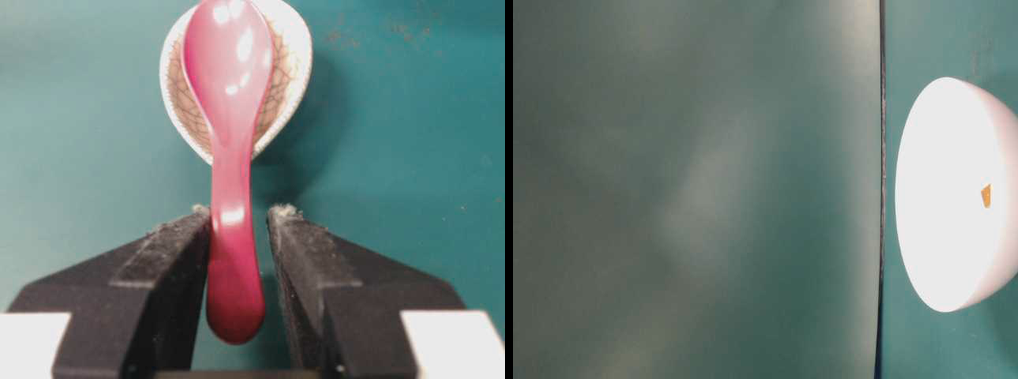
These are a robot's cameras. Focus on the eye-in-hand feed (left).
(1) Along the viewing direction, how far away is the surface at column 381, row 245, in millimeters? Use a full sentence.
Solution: From the lens, the surface at column 381, row 245 is about 193 millimeters away.
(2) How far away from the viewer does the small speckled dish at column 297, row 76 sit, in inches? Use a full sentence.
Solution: From the viewpoint of this photo, the small speckled dish at column 297, row 76 is 8.1 inches away.
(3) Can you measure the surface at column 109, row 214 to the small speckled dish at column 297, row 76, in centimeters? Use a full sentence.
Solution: A straight line from the surface at column 109, row 214 to the small speckled dish at column 297, row 76 would be 9.6 centimeters long.
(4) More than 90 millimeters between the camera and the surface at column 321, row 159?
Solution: Yes
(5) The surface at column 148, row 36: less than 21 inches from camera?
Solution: Yes
